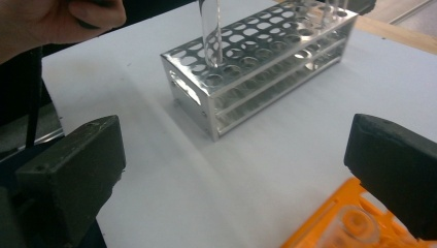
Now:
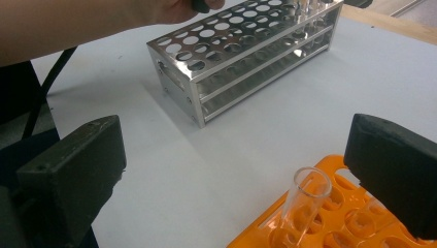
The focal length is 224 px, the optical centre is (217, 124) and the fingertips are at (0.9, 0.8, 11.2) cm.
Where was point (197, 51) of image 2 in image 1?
[212, 64]
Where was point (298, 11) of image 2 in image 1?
[312, 24]
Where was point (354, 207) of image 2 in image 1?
[383, 234]
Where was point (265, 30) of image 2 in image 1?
[279, 43]
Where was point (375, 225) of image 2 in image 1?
out of view
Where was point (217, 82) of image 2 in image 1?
[233, 95]
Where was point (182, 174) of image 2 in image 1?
[197, 190]
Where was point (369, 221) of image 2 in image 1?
out of view
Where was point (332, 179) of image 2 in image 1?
[357, 203]
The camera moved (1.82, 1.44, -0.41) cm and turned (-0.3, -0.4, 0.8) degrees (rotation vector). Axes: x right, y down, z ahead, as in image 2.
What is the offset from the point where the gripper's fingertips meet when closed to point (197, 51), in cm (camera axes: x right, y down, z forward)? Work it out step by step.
Same point in image 1: (212, 64)
Lens distortion: small
With the camera's turn undone = (212, 64) rotated by (0.3, 0.4, -0.8) degrees = (213, 63)
Shift in x = 213 - 197 = 16 px
Pixels from centre = 213 - 217 = -4 px
Depth = (focal length · move right - pixels from centre · move ahead) / shift = (224 · 1.82 - (-4) · (-0.41)) / 16 = (407.68 - 1.64) / 16 = 406.04 / 16 = 25.4 cm
Right of the camera = (x - centre x) · depth / focal length = (197 - 217) · 25.4 / 224 = -2.3 cm
Down from the camera = (y - centre y) · depth / focal length = (51 - 124) · 25.4 / 224 = -8.3 cm
Offset = (right, down, depth) - fingertips = (-2.3, -8.3, 25.4) - (0.9, 0.8, 11.2) = (-3.2, -9.1, 14.2) cm
Is that point where the fingertips would close? no
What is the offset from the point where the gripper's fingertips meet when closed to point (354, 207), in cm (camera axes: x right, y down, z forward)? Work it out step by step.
Same point in image 1: (383, 234)
Lens distortion: small
With the camera's turn undone = (383, 234) rotated by (0.3, 0.4, -0.8) degrees = (387, 231)
Shift in x = 387 - 354 = 33 px
Pixels from centre = 387 - 217 = 170 px
Depth = (focal length · move right - pixels from centre · move ahead) / shift = (224 · 1.82 - 170 · (-0.41)) / 33 = (407.68 - (-69.7)) / 33 = 477.38 / 33 = 14.5 cm
Right of the camera = (x - centre x) · depth / focal length = (354 - 217) · 14.5 / 224 = 8.9 cm
Down from the camera = (y - centre y) · depth / focal length = (207 - 124) · 14.5 / 224 = 5.4 cm
Offset = (right, down, depth) - fingertips = (8.9, 5.4, 14.5) - (0.9, 0.8, 11.2) = (8.0, 4.6, 3.3) cm
Is that point where the fingertips would close? no
